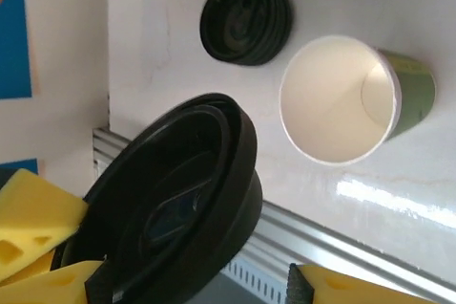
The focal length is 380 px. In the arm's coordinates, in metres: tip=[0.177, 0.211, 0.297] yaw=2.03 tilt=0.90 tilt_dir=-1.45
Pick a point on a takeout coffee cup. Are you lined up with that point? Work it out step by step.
Takeout coffee cup: pixel (358, 97)
Where the gripper would land if lowered straight down: (208, 274)
Offset right in the image ≈ -0.107 m (as if seen from straight overhead; perspective puts the point's pixel right of the landing spot)
Offset up in the image ≈ 0.026 m
Image right, in the arm's axes = (cos(yaw), sin(yaw)) = (cos(2.03), sin(2.03)) = (-0.443, 0.896)
Image up, in the arm's axes = (-sin(yaw), cos(yaw)) = (-0.896, -0.443)
Move = offset right × image right + offset up × image up = -0.107 × (-0.443, 0.896) + 0.026 × (-0.896, -0.443) = (0.024, -0.107) m
New position = tip + move = (0.177, 0.211) + (0.024, -0.107) = (0.201, 0.104) m
Length of the move = √(0.024² + (-0.107)²) = 0.110 m
Lined up (within 0.02 m)? 0.110 ≥ 0.02, so no
